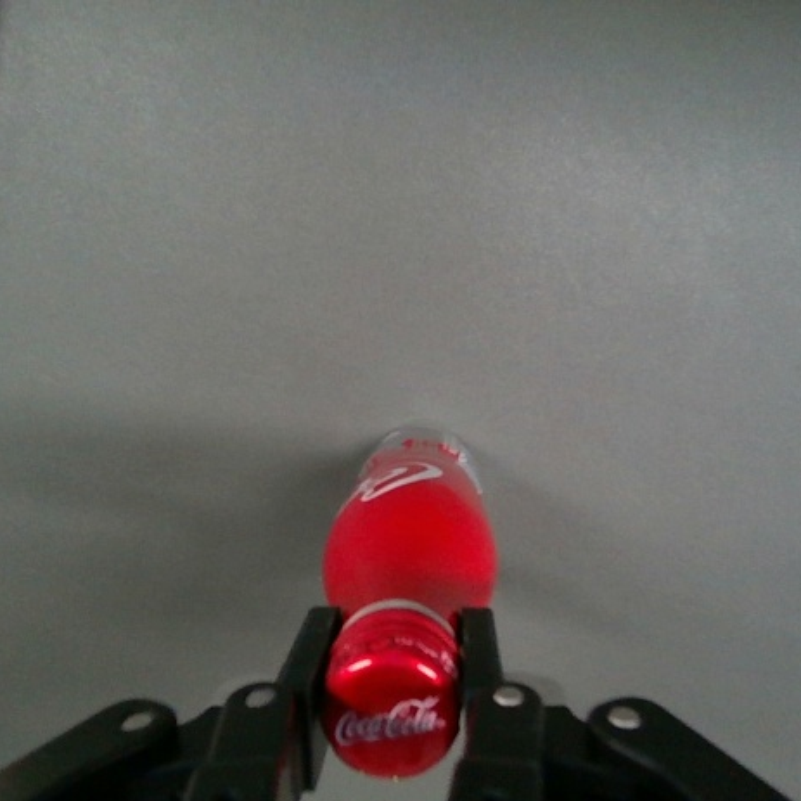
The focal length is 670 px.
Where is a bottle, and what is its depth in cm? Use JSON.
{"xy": [412, 561], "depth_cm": 16.1}
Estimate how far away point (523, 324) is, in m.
0.291
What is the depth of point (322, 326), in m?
0.289
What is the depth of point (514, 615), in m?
0.308
